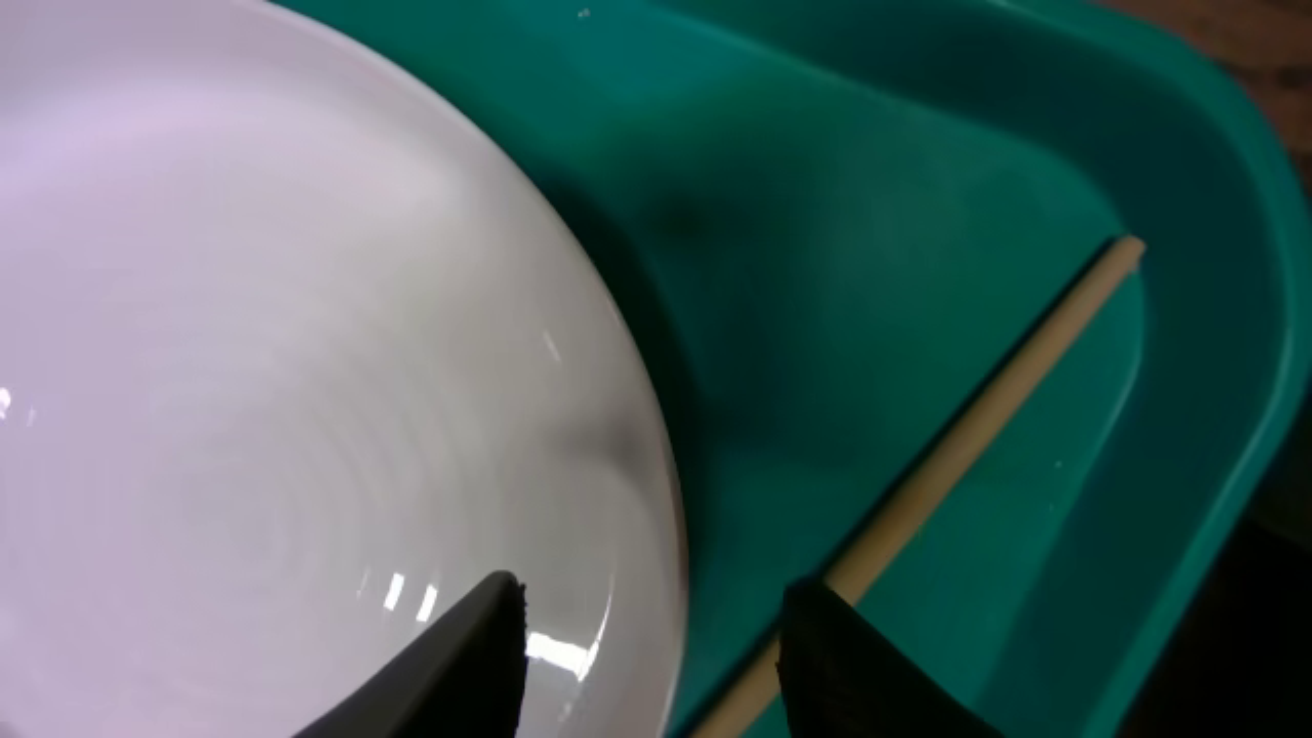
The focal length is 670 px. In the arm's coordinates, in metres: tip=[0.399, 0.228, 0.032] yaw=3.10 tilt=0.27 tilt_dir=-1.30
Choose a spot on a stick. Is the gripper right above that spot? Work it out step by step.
Stick: pixel (868, 556)
Where the gripper would land: (660, 544)
Gap right in the picture ≈ 0.037 m
Gap up in the picture ≈ -0.004 m
Picture right, in the arm's axes = (cos(yaw), sin(yaw)) = (cos(3.10), sin(3.10)) = (-0.999, 0.042)
Picture up, in the arm's axes = (-sin(yaw), cos(yaw)) = (-0.042, -0.999)
Move = gap right * picture right + gap up * picture up = 0.037 * (-0.999, 0.042) + (-0.004) * (-0.042, -0.999) = (-0.037, 0.006) m
Goal = tip + move = (0.399, 0.228) + (-0.037, 0.006) = (0.362, 0.234) m
Distance to move = sqrt((-0.037)^2 + 0.006^2) = 0.037 m
Lined up (within 0.02 m)? 0.037 >= 0.02, so no
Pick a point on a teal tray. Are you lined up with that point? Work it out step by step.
Teal tray: pixel (841, 173)
Where the gripper would land: (660, 544)
Gap right in the picture ≈ 0.029 m
Gap up in the picture ≈ 0.064 m
Picture right, in the arm's axes = (cos(yaw), sin(yaw)) = (cos(3.10), sin(3.10)) = (-0.999, 0.042)
Picture up, in the arm's axes = (-sin(yaw), cos(yaw)) = (-0.042, -0.999)
Move = gap right * picture right + gap up * picture up = 0.029 * (-0.999, 0.042) + 0.064 * (-0.042, -0.999) = (-0.032, -0.063) m
Goal = tip + move = (0.399, 0.228) + (-0.032, -0.063) = (0.367, 0.165) m
Distance to move = sqrt((-0.032)^2 + (-0.063)^2) = 0.071 m
Lined up (within 0.02 m)? 0.071 >= 0.02, so no
